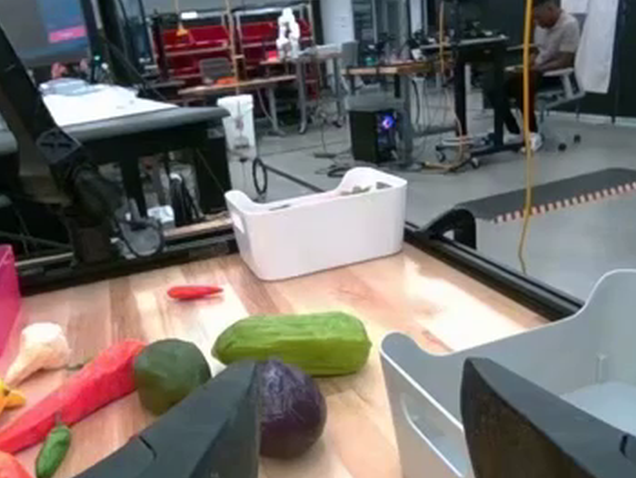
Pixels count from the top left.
Current distance from fingertips to the dark green vegetable near <57, 440> (cm)? Tell me briefly.
Roughly 35.6cm.
How far do I need to slide sideways to line up with the cucumber near <317, 340> (cm)? Tell me briefly.
0.5cm to the left, more or less.
Depth of the cucumber near <317, 340> from the viewer (cm)? Answer in a sentence.
It's 44.0cm away.
